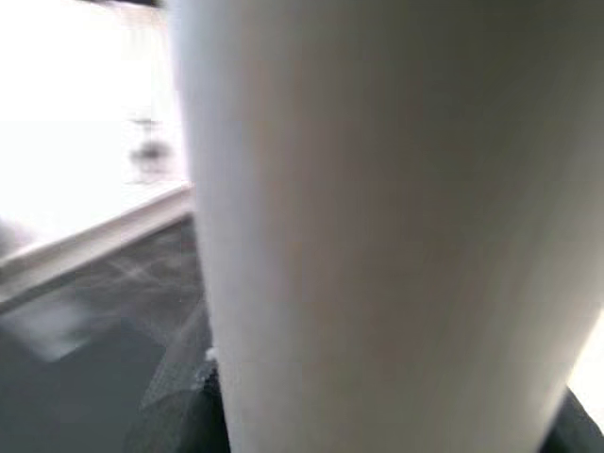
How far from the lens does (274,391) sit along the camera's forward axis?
0.198ft

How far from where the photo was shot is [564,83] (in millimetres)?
40

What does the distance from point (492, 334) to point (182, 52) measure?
0.055 metres

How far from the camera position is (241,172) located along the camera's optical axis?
0.161ft

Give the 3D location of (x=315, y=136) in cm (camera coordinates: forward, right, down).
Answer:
(4.3, 0.1, -1.0)

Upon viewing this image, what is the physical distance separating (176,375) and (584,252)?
0.217ft

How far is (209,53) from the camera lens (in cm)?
4.5

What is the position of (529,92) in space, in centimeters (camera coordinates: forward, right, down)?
(4.0, 2.4, -1.4)

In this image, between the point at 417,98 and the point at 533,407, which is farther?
the point at 533,407

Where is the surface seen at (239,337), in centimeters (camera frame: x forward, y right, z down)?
(6.0, -1.0, 1.8)

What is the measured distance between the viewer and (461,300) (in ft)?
0.159

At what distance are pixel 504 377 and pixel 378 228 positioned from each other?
0.032 metres

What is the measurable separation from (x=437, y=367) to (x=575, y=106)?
3.7 cm

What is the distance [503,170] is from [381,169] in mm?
14

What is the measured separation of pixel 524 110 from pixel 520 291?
23mm

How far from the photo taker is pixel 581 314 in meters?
0.056

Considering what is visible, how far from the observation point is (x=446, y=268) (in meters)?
0.047

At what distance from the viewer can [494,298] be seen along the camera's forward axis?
49 millimetres

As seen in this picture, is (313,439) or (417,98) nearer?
(417,98)

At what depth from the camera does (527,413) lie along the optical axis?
0.061m
